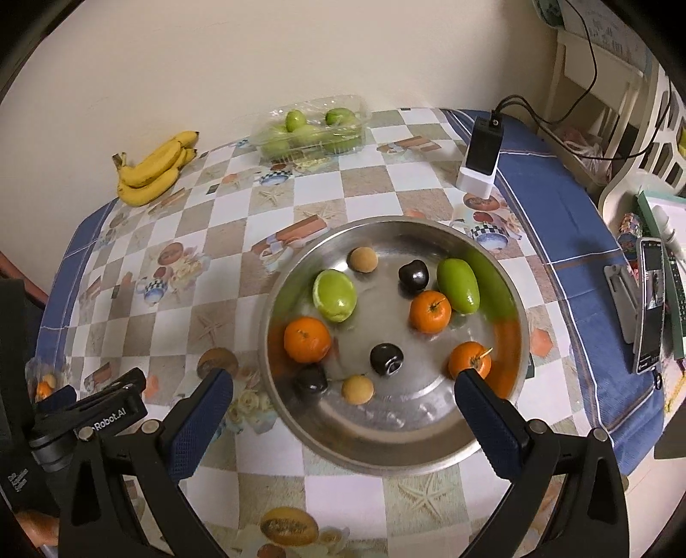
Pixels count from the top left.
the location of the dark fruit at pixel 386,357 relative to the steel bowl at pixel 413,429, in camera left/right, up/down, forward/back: 2.4 cm to the left, 6.3 cm up and 1.1 cm forward
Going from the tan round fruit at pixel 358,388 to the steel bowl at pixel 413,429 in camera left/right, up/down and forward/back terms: 4.7 cm to the right, 3.9 cm down and 0.4 cm back.
